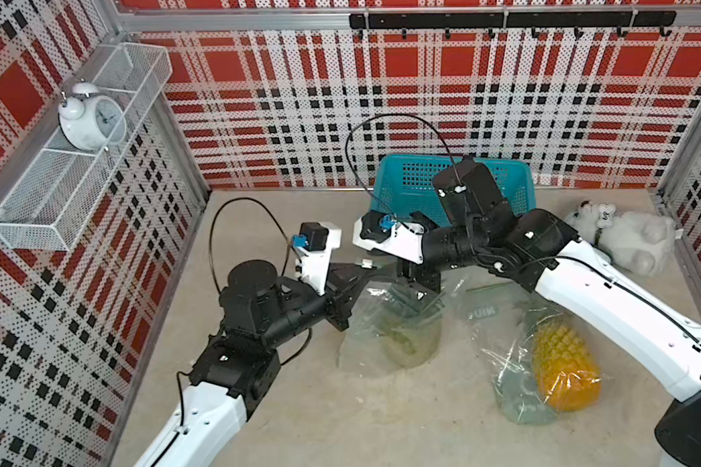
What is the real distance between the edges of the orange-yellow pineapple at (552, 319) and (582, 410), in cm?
16.2
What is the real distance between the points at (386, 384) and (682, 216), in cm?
85.3
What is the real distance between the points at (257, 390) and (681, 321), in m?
0.46
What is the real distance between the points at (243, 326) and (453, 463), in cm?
46.7
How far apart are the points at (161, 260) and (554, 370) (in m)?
0.87
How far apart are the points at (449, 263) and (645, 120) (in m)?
0.77
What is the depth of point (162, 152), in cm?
111.3
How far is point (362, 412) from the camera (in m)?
0.89
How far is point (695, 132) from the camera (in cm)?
111.2
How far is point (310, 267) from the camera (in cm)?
63.7
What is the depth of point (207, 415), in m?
0.51
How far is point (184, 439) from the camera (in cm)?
48.6
